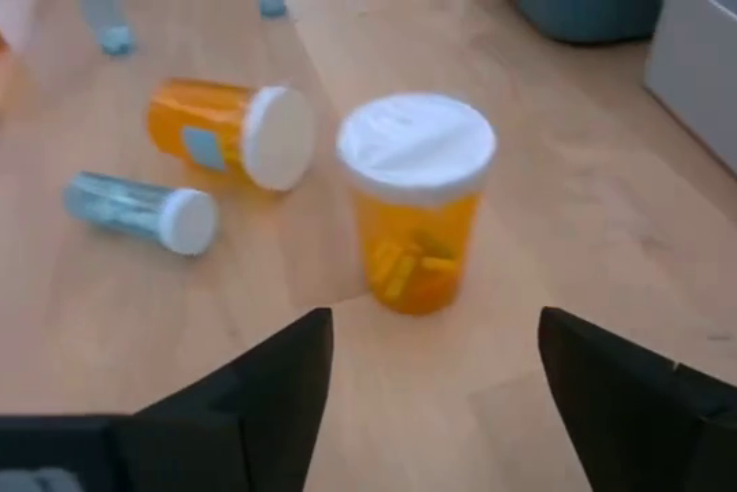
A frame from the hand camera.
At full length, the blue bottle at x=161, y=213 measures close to 6.7 cm.
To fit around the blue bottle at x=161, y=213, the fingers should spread 2.2 cm.
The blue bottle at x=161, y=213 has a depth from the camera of 17.0 cm.
